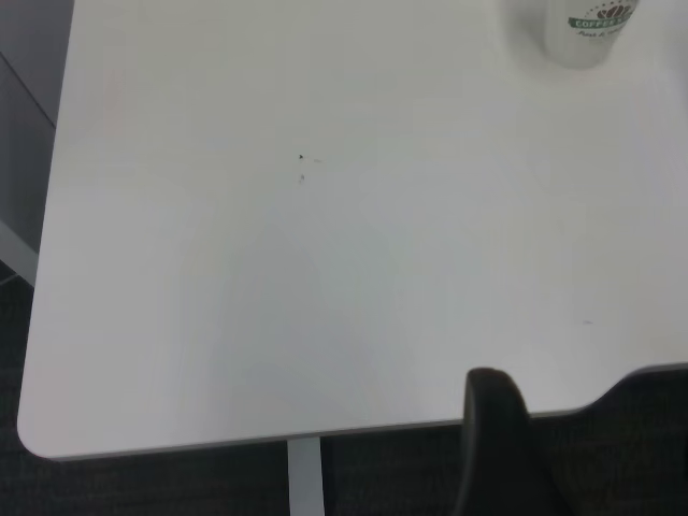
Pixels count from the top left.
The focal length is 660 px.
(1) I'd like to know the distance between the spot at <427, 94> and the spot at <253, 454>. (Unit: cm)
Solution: They're about 93.8 cm apart.
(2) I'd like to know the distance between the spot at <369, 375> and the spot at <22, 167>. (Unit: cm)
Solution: They're about 55.4 cm apart.
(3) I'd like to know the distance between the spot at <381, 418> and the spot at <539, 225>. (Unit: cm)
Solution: They're about 20.1 cm apart.
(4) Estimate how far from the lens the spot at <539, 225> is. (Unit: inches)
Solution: Looks like 20.9 in.
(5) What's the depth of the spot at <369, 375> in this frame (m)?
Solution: About 0.486 m from the camera.
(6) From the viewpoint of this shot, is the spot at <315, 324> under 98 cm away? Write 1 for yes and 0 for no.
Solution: 1
